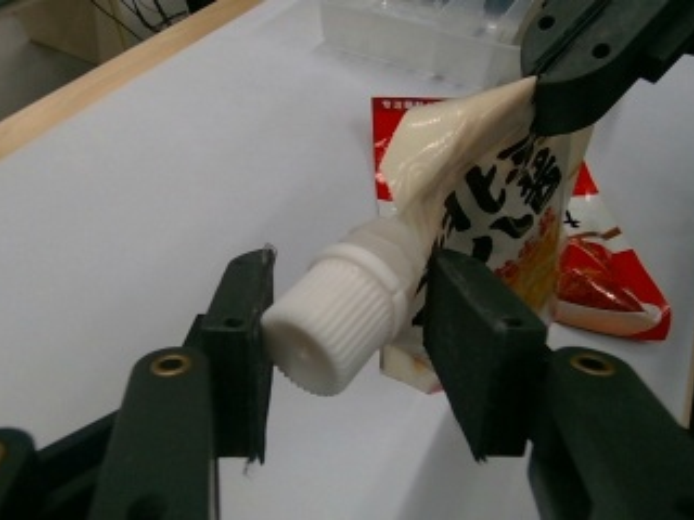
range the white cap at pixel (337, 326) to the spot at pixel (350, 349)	0.5 cm
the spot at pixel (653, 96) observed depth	45.1 cm
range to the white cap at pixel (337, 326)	7.8 cm
